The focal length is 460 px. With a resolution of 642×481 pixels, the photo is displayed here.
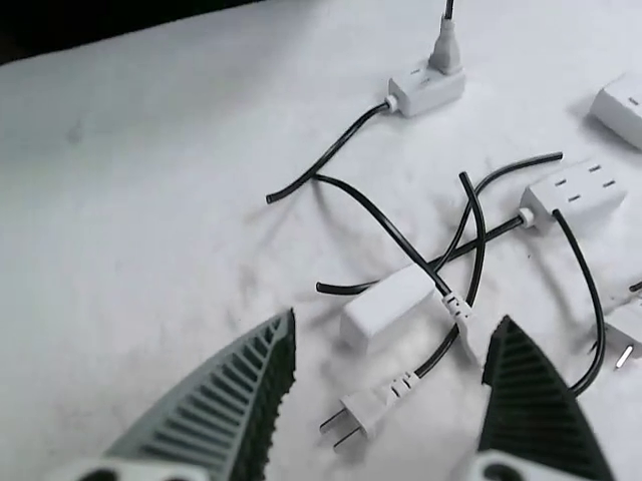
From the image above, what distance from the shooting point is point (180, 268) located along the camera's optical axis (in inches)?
9.85

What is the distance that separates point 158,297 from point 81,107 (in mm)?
156

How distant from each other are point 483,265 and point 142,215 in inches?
7.49

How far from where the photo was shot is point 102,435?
0.709 ft

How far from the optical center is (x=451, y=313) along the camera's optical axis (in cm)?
21.4

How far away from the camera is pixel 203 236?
25.7 cm

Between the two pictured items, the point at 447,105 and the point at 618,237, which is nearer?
the point at 618,237

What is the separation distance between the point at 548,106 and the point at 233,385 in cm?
26.1

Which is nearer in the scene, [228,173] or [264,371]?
[264,371]

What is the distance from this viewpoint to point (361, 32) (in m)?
0.313

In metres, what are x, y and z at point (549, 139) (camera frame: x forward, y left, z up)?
(0.265, -0.136, 0.055)

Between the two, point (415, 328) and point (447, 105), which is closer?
point (415, 328)

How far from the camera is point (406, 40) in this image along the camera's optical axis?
30.6cm

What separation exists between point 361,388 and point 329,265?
0.211 ft

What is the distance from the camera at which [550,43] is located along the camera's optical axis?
0.295 m

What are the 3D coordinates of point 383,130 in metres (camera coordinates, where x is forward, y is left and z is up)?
(0.277, -0.043, 0.064)

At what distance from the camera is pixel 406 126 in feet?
0.910
